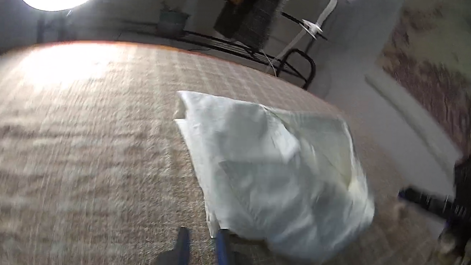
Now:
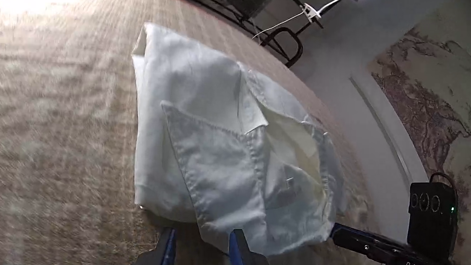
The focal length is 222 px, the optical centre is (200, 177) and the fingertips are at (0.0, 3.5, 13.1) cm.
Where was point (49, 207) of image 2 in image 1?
[141, 247]
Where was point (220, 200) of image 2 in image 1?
[278, 218]
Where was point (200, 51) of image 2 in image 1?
[231, 106]
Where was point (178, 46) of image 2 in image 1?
[213, 106]
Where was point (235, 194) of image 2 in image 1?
[289, 210]
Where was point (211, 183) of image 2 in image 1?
[270, 208]
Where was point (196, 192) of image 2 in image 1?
[259, 218]
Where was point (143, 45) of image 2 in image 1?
[183, 109]
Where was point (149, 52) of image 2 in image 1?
[193, 118]
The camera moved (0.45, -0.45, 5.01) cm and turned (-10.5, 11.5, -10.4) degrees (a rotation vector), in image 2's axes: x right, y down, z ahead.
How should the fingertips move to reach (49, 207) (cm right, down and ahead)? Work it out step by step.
In image 1: (141, 247)
Lens distortion: too large to triangulate
Depth ≈ 11.1 cm
Right of the camera ≈ -9.1 cm
Down from the camera ≈ 1.9 cm
From the fingertips = (right, down, depth) - fingertips = (-9.1, 1.9, 11.1) - (0.0, 3.5, 13.1) = (-9.1, -1.6, -2.0) cm
Between the fingers? no
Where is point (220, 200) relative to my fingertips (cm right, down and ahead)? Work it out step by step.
In image 1: (278, 218)
Lens distortion: too large to triangulate
Depth ≈ 14.0 cm
Right of the camera = (x - centre x) × depth / focal length = (220 - 200) × 14.0 / 222 = 1.3 cm
Down from the camera = (y - centre y) × depth / focal length = (200 - 177) × 14.0 / 222 = 1.5 cm
From the fingertips = (right, down, depth) - fingertips = (1.3, 1.5, 14.0) - (0.0, 3.5, 13.1) = (1.3, -2.0, 0.9) cm
Between the fingers? maybe
